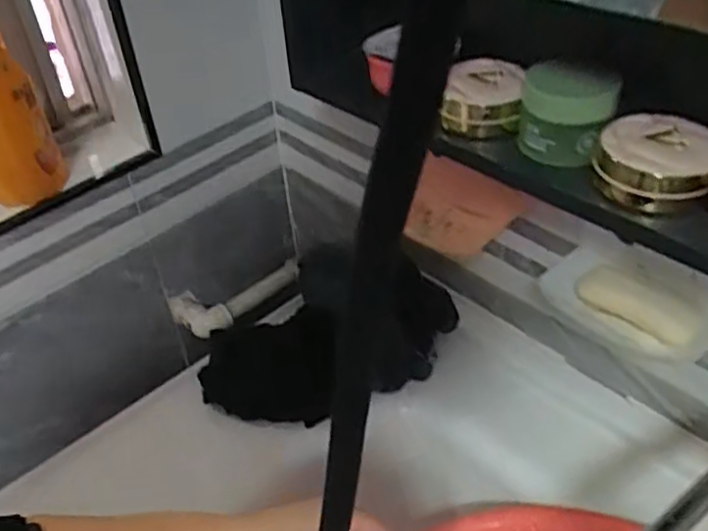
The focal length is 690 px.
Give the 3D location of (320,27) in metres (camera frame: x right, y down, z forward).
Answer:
(-0.031, -0.217, 0.630)

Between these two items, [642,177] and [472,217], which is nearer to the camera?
[642,177]

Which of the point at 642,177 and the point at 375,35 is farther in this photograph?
the point at 375,35

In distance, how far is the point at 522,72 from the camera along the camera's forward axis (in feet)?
1.691

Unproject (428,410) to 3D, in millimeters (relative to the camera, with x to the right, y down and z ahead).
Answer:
(77, 152, 727)

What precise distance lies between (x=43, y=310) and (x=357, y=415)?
1.328 feet

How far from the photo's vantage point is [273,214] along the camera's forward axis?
3.309ft

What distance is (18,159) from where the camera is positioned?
748 mm

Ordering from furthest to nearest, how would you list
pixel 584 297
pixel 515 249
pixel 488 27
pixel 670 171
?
1. pixel 488 27
2. pixel 515 249
3. pixel 584 297
4. pixel 670 171

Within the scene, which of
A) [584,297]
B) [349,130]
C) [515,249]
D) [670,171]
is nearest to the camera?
[670,171]

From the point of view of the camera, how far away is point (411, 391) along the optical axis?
733mm

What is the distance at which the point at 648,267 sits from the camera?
0.561m

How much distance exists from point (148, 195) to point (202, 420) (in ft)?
1.018

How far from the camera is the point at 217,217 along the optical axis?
98.5cm

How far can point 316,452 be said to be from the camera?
2.321 feet

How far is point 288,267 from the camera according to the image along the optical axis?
38.09 inches

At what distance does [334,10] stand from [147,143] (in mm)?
426

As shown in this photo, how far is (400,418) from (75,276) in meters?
0.434

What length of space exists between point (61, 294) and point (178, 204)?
0.195 m

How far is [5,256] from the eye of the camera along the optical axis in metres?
0.731

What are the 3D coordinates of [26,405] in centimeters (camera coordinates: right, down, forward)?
(-41.5, 17.7, 85.3)

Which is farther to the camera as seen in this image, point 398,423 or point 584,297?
point 398,423

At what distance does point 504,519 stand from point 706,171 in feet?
1.164
